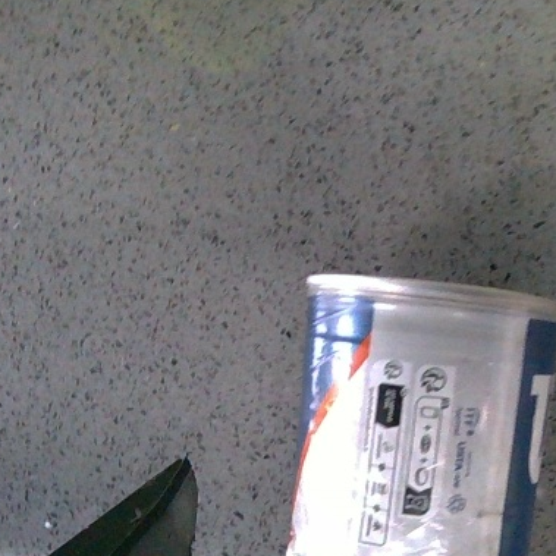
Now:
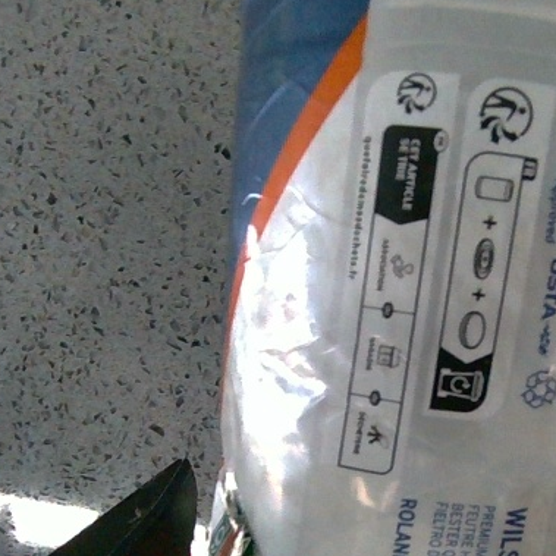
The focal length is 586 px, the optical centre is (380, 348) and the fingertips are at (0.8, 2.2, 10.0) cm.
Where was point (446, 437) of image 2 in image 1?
[410, 527]
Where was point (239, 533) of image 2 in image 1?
out of view
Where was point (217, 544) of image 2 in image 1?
out of view
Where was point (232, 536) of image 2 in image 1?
out of view
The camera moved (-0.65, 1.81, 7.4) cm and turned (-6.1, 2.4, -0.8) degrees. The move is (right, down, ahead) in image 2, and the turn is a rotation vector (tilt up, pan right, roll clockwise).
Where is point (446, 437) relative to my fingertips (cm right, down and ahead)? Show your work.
Same point in image 1: (410, 527)
Lens distortion: small
Corrected for the turn = (410, 527) rotated by (6.1, -2.4, 0.8) degrees = (383, 461)
Disparity in x = 383 − 446 = -63 px
Pixels from centre = 383 − 380 = 3 px
Depth = (focal length × move right − pixels from centre × move ahead) / disparity = (586 × (-0.65) − 3 × 7.4) / (-63) = (-380.9 − 22.2) / (-63) = -403.1 / (-63) = 6.4 cm
Right of the camera = (x − centre x) × depth / focal length = (446 − 380) × 6.4 / 586 = 0.7 cm
Down from the camera = (y − centre y) × depth / focal length = (437 − 348) × 6.4 / 586 = 1.0 cm
Offset = (right, down, depth) − fingertips = (0.7, 1.0, 6.4) − (0.8, 2.2, 10.0) = (-0.1, -1.2, -3.6) cm
Between the fingers? no
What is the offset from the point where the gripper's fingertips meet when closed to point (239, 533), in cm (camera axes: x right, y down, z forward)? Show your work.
Same point in image 1: out of view, so can't triangulate
Depth by eye ≈ 8.3 cm
Right of the camera = (x − centre x) × depth / focal length = (239 − 380) × 8.3 / 586 = -2.0 cm
Down from the camera = (y − centre y) × depth / focal length = (533 − 348) × 8.3 / 586 = 2.6 cm
Offset = (right, down, depth) − fingertips = (-2.0, 2.6, 8.3) − (0.8, 2.2, 10.0) = (-2.8, 0.4, -1.7) cm
Between the fingers? maybe
